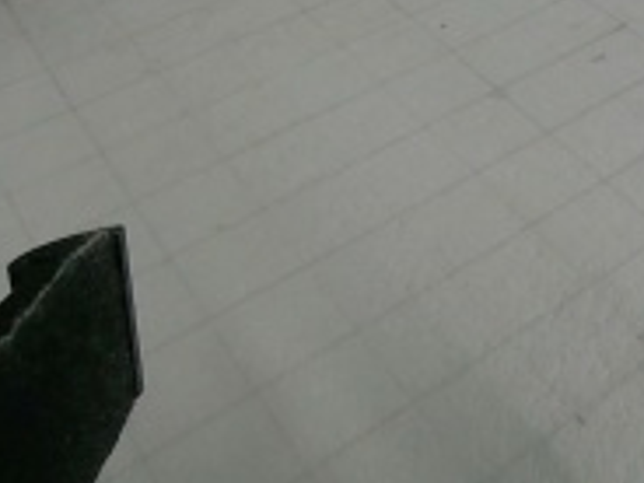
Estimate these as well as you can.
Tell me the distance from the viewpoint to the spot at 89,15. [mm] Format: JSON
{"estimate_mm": 227}

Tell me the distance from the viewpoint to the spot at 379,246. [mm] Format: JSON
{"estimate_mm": 169}

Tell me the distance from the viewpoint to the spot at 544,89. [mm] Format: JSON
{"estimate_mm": 198}

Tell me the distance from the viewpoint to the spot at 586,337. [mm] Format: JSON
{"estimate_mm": 152}

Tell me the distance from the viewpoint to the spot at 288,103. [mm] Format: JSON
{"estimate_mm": 199}

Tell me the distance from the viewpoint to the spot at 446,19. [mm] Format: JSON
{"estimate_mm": 218}

